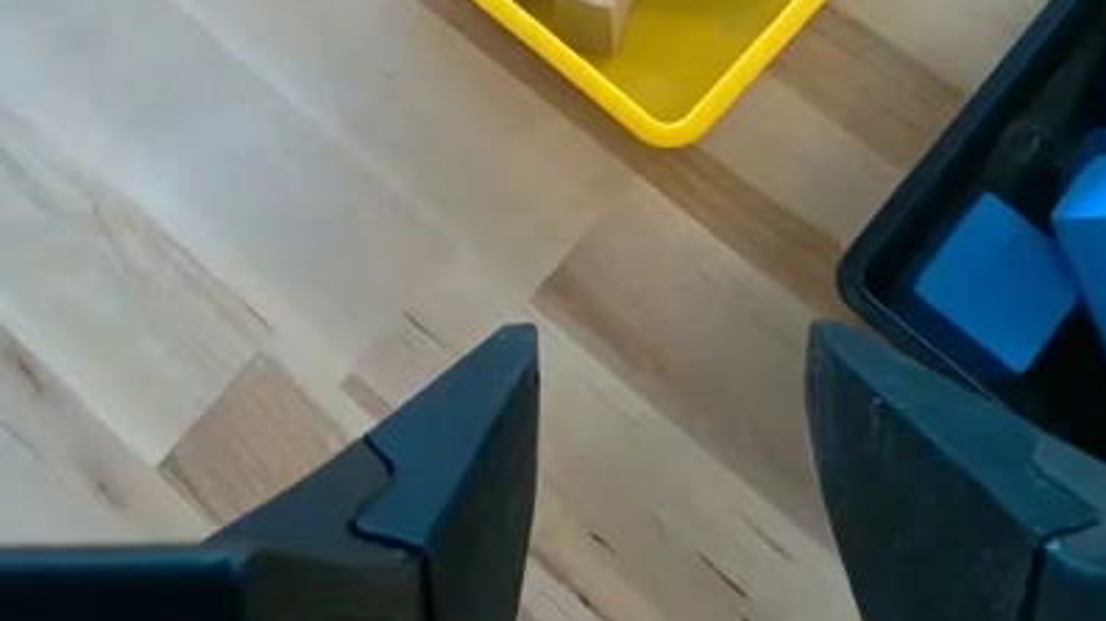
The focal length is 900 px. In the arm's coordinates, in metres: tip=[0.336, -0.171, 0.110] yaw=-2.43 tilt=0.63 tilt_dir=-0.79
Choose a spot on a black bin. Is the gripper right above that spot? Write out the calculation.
Black bin: at (1026, 179)
Spot straight below the gripper: (655, 409)
Offset right in the image: about 0.098 m
Offset up in the image: about 0.058 m
Image right, in the arm's axes = (cos(yaw), sin(yaw)) = (cos(-2.43), sin(-2.43)) = (-0.757, -0.653)
Image up, in the arm's axes = (-sin(yaw), cos(yaw)) = (0.653, -0.757)
Move = offset right * image right + offset up * image up = 0.098 * (-0.757, -0.653) + 0.058 * (0.653, -0.757) = (-0.036, -0.108) m
Goal = tip + move = (0.336, -0.171) + (-0.036, -0.108) = (0.300, -0.279) m
Distance to move = sqrt((-0.036)^2 + (-0.108)^2) = 0.114 m
Lined up (within 0.02 m)? 0.114 >= 0.02, so no
